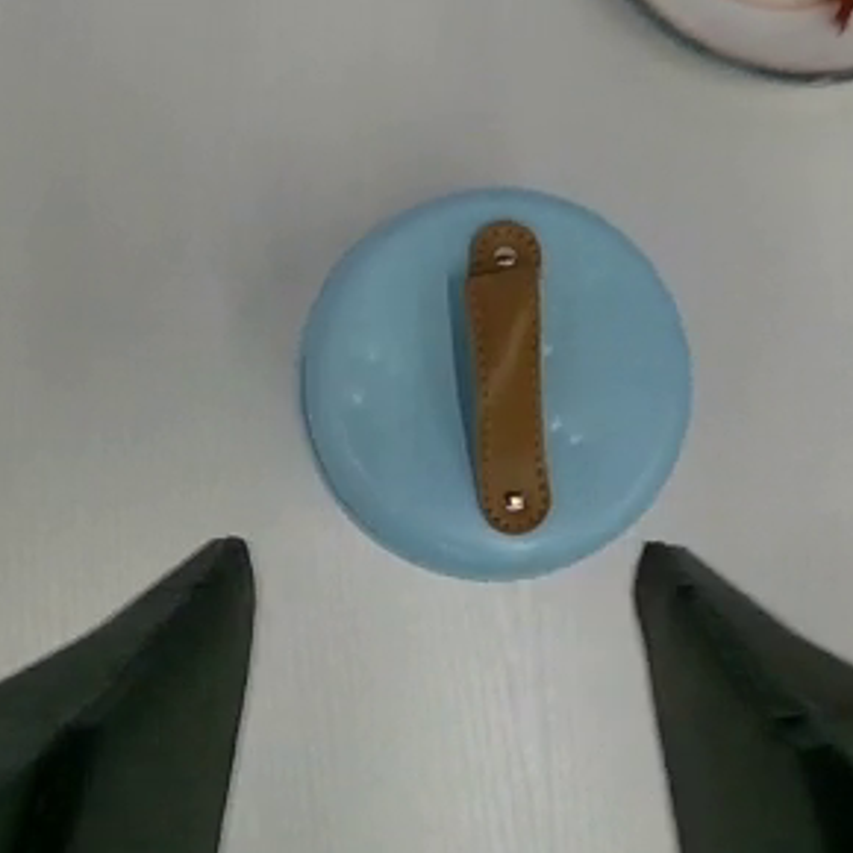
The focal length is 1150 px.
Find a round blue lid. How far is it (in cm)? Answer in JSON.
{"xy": [383, 342], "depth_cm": 29.6}
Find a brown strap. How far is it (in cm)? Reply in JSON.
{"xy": [507, 254], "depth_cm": 29.9}
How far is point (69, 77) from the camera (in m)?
0.446
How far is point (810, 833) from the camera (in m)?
0.082
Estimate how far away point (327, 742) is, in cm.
44.9
